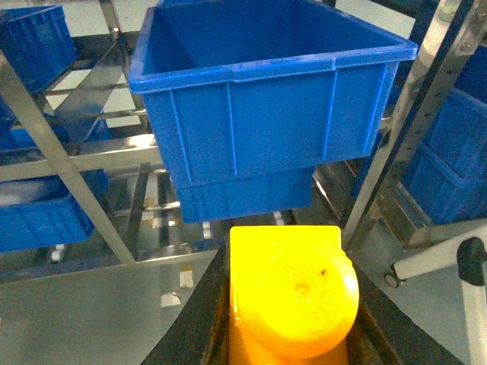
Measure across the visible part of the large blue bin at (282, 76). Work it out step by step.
True span ≈ 33.3 cm
Endpoints: (143, 100), (414, 55)
Apparent span = sqrt((414 - 143)^2 + (100 - 55)^2) = 275 px
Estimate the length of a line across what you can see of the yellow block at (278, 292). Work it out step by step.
True span ≈ 2.9 cm
Endpoints: (230, 292), (358, 292)
Apparent span = 358 - 230 = 128 px
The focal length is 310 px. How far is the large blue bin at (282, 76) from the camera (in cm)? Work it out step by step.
Depth = focal length * true span / apparent span = 310 * 33.3 / 275 = 37.5 cm
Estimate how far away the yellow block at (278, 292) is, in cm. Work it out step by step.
Depth = focal length * true span / apparent span = 310 * 2.9 / 128 = 7.0 cm
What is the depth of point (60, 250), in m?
0.90
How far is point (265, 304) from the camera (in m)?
0.07
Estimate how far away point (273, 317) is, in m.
0.07
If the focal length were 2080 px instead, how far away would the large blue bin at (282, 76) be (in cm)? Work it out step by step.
Depth = focal length * true span / apparent span = 2080 * 33.3 / 275 = 251.9 cm
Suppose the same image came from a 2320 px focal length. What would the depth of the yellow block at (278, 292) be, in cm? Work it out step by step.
Depth = focal length * true span / apparent span = 2320 * 2.9 / 128 = 52.6 cm
